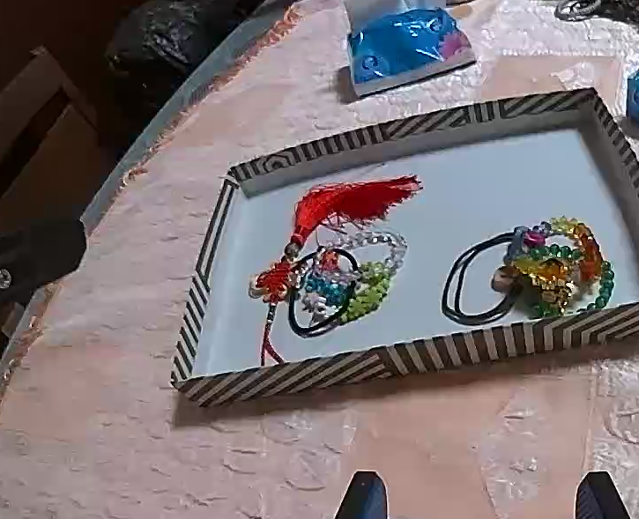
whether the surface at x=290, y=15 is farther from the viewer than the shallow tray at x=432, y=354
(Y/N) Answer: Y.
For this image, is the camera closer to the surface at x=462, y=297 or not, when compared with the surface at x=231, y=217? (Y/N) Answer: Y.
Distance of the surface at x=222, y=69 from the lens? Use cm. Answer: About 81.6 centimetres.
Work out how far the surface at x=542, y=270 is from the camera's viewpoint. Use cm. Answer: About 31.7 centimetres.
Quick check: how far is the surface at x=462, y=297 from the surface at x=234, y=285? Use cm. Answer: About 19.0 centimetres.
